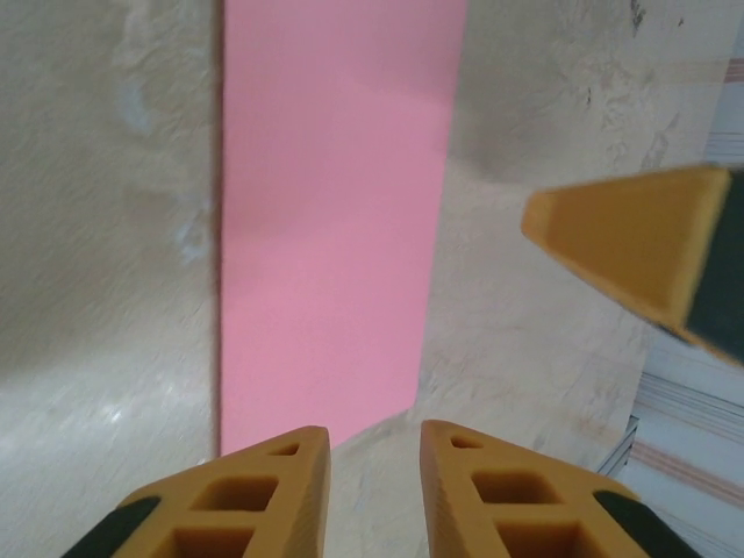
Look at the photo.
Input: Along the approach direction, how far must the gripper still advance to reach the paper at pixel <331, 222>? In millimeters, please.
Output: 71 mm
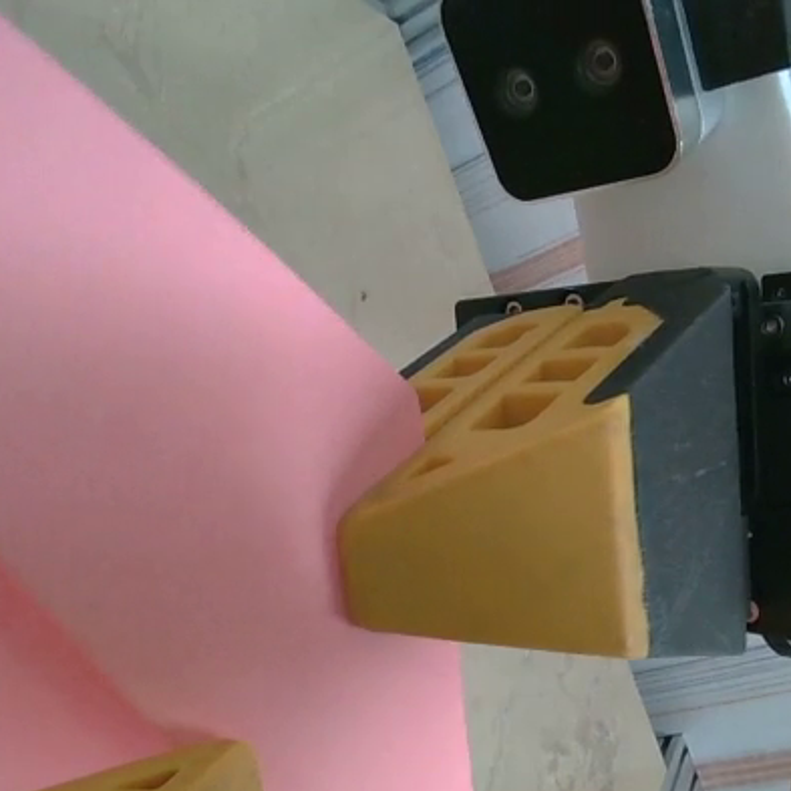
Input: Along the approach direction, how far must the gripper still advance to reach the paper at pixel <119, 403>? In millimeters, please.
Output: 8 mm
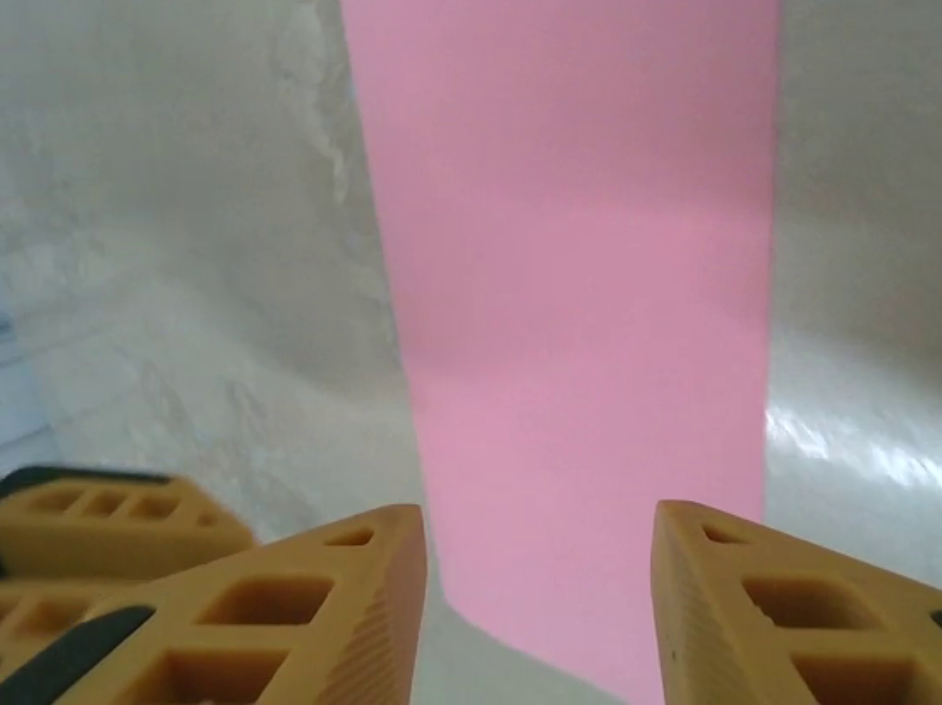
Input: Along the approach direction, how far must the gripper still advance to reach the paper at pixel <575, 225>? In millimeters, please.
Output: 56 mm
